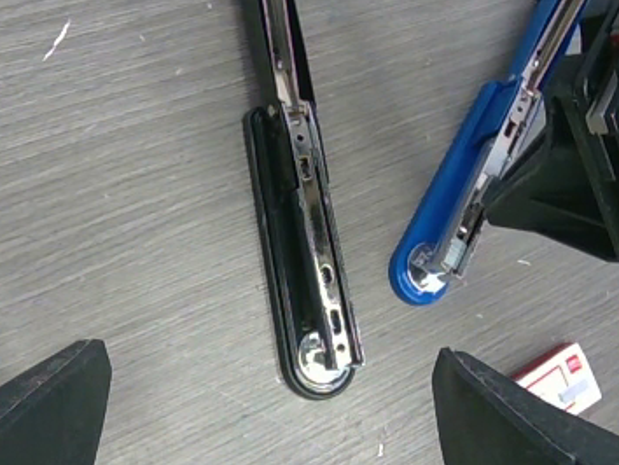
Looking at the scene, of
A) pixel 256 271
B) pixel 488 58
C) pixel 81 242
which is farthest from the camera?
pixel 488 58

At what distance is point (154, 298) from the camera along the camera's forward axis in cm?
33.6

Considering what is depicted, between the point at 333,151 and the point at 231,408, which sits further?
the point at 333,151

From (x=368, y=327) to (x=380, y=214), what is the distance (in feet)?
0.215

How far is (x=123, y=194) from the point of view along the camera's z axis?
13.31 inches

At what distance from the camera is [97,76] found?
0.343 meters

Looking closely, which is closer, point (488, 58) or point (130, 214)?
point (130, 214)

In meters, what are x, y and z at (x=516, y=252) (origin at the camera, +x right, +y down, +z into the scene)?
(0.128, 0.013, 0.432)

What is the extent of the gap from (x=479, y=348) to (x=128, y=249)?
21.4 centimetres

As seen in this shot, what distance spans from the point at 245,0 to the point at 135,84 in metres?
0.078

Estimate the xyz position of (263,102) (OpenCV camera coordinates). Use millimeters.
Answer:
(-25, -69, 373)

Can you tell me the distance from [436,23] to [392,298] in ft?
0.574

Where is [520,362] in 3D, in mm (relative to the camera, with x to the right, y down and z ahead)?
(128, 80, 420)

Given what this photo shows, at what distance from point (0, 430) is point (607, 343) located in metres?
0.434

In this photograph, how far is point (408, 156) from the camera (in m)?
0.412

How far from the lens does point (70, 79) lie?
33.7cm

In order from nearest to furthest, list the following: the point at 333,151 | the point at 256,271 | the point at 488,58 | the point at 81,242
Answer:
the point at 81,242
the point at 256,271
the point at 333,151
the point at 488,58

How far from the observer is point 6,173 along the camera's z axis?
31.7 centimetres

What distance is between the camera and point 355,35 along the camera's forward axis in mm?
410

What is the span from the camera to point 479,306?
1.360 feet

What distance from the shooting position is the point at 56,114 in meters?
0.332

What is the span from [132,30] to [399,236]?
18.4 cm

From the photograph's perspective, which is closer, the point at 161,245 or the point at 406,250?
the point at 161,245
